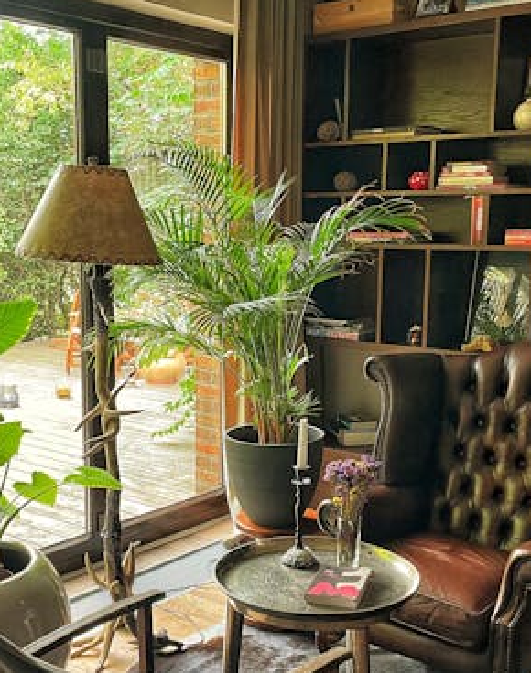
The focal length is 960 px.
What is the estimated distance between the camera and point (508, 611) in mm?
2483

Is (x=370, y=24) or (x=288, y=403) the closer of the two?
(x=288, y=403)

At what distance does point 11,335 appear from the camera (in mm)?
2504

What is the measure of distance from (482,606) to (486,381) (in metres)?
0.85

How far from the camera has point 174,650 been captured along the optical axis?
310 centimetres

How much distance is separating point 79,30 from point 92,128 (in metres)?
0.36

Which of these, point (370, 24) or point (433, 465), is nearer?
point (433, 465)

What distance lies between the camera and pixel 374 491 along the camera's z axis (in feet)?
10.0

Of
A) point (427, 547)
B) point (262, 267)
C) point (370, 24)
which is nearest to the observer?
point (427, 547)

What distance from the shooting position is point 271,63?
4306 millimetres

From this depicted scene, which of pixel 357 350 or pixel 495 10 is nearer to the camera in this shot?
pixel 495 10

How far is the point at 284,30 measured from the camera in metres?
4.39

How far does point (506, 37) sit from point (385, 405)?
68.1 inches

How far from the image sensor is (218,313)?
3.54 metres

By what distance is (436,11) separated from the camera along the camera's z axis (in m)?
4.17

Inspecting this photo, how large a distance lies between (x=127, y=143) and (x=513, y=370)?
1829mm

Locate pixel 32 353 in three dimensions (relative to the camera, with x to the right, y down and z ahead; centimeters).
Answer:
(-89, 7, 363)

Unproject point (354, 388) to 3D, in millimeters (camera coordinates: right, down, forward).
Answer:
(443, 263, 4777)

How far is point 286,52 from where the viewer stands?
14.4ft

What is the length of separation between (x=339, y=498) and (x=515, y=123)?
82.0 inches

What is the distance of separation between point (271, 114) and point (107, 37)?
2.74ft

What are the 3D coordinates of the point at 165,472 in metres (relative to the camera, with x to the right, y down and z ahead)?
(-0.46, 0.63, 4.37)

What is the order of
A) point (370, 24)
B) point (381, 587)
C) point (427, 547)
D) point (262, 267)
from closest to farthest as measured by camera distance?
point (381, 587)
point (427, 547)
point (262, 267)
point (370, 24)
